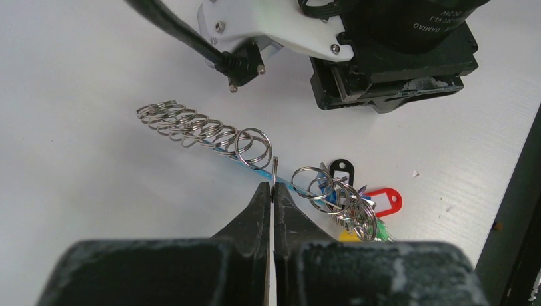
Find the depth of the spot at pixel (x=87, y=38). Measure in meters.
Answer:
0.337m.
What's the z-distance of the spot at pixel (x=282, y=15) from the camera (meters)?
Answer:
It's roughly 0.134m from the lens.
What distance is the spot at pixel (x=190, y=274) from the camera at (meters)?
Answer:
Approximately 0.031m.
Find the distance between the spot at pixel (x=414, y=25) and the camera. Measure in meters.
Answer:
I'd say 0.137m.
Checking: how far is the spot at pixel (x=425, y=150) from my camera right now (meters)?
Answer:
I'd say 0.253m.
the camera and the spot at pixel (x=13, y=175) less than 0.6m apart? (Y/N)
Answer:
Y.
